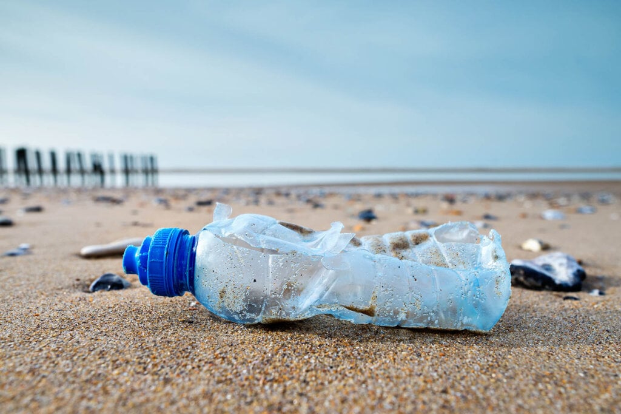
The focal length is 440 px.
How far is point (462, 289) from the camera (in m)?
0.245
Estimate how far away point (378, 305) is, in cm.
24.4
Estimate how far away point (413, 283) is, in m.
0.243
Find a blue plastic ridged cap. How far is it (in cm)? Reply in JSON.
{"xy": [164, 261], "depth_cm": 22.6}
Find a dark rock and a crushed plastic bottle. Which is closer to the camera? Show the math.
Dark rock: pixel (548, 273), depth: about 35.3 cm
Crushed plastic bottle: pixel (328, 272), depth: about 24.4 cm
Comparison: 24.4 < 35.3
Closer to the camera: crushed plastic bottle
